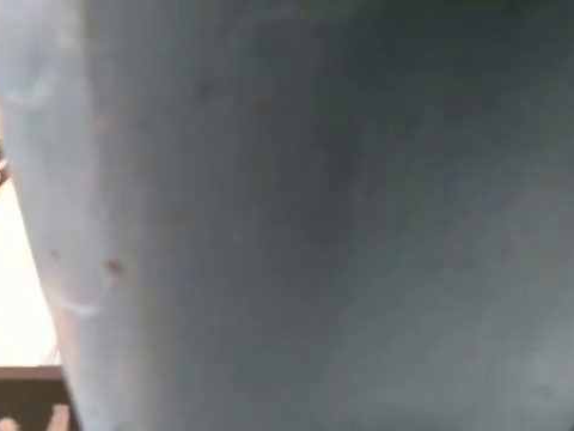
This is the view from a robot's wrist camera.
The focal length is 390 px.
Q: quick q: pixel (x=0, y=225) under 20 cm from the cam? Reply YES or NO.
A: NO
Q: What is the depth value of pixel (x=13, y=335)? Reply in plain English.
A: In this image, the depth of pixel (x=13, y=335) is roughly 33.5 cm.
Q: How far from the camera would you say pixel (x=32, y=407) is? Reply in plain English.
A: Along the camera's viewing axis, pixel (x=32, y=407) is 3.3 cm out.
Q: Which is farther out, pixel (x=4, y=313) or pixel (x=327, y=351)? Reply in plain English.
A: In this photo, of pixel (x=4, y=313) and pixel (x=327, y=351), the more distant one is pixel (x=4, y=313).
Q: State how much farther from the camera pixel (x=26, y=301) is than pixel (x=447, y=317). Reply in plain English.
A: From the viewpoint, pixel (x=26, y=301) is farther than pixel (x=447, y=317) by approximately 31.1 cm.
